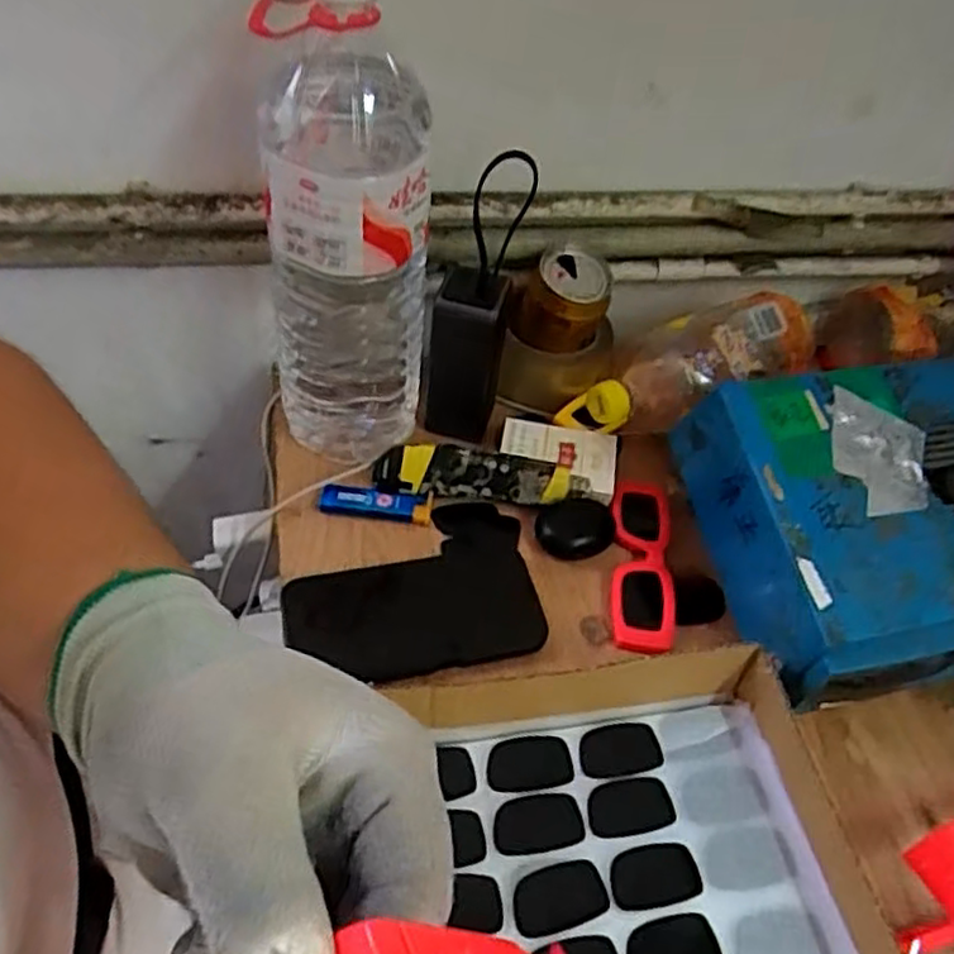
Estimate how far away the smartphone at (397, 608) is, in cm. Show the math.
Edge pixels: (285, 642), (539, 598)
Real size across the line of sight ≈ 17.1 cm
Apparent size = √((539 − 285)² + (642 − 598)²) = 258 px
Focal length ≈ 830 px
Depth = focal length × real size / apparent size = 830 × 17.1 / 258 = 55.0 cm
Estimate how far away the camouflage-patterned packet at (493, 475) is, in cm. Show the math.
Edge pixels: (371, 470), (587, 490)
Real size across the line of sight ≈ 16.1 cm
Apparent size = √((587 − 371)² + (490 − 470)²) = 217 px
Depth = focal length × real size / apparent size = 830 × 16.1 / 217 = 61.6 cm
